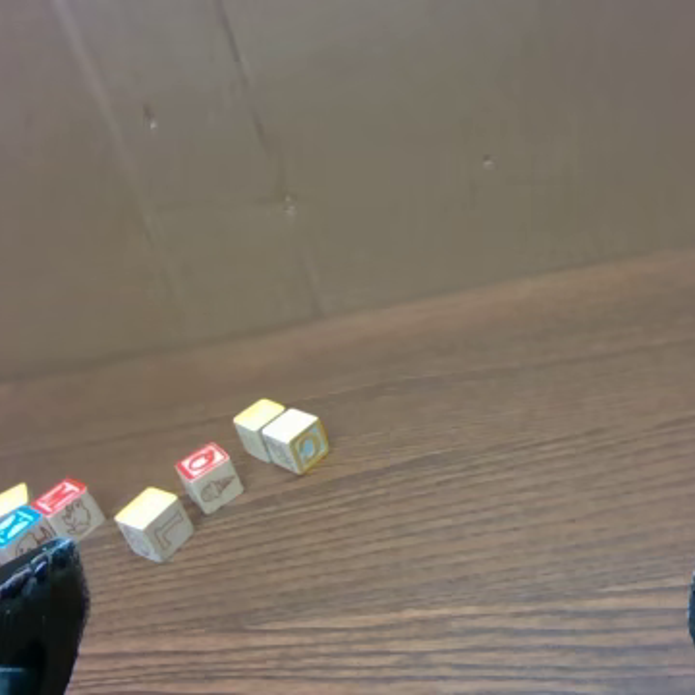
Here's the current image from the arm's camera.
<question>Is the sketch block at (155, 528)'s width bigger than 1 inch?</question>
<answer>Yes</answer>
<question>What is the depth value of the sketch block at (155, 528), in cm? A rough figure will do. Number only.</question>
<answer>38</answer>
